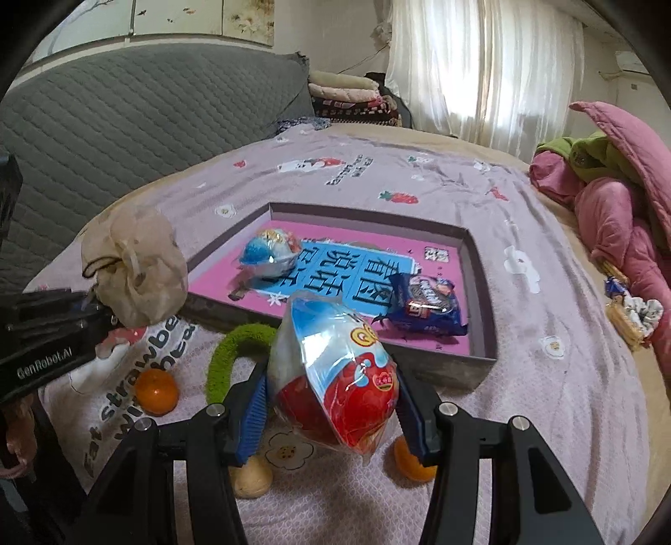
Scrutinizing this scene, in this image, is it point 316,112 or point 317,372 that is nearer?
point 317,372

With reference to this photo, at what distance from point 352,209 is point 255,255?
0.569ft

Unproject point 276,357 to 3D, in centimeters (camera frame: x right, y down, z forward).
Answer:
(-2.2, 2.5, 9.5)

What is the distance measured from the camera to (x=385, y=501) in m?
0.118

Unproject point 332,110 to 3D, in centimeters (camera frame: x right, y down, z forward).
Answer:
(-0.6, -136.2, 157.3)

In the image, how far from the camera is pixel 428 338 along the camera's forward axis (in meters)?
0.201

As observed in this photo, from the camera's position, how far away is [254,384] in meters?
0.088

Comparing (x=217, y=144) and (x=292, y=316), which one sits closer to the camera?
(x=292, y=316)

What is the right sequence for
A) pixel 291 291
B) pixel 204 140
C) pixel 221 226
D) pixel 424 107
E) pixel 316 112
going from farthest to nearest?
pixel 424 107 > pixel 316 112 > pixel 204 140 > pixel 221 226 > pixel 291 291

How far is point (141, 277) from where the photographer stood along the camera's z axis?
112 millimetres

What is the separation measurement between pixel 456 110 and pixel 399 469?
9.403ft

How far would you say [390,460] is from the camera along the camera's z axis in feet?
0.455

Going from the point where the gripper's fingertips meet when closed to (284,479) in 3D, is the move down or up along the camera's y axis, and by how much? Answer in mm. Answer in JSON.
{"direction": "down", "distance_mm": 82}

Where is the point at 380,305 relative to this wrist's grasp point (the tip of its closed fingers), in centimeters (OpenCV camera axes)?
(4.3, -2.5, 10.8)

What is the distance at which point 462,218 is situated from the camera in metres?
0.405

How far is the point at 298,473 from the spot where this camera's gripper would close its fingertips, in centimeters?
8.2

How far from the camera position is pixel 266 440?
0.152 metres

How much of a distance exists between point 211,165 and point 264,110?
681 millimetres

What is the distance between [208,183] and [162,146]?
1.183 feet

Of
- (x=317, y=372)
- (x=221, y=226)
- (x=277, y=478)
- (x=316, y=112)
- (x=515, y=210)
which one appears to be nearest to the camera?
(x=317, y=372)

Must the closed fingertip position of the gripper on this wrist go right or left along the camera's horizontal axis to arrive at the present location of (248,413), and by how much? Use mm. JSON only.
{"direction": "left", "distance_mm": 29}

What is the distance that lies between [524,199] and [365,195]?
431 millimetres

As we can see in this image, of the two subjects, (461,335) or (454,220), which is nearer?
(461,335)

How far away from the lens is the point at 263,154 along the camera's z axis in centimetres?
68.5

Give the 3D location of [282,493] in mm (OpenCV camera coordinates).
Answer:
(-32, 125, 122)

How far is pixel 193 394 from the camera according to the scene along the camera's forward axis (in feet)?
0.566

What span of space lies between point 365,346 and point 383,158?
0.707 meters
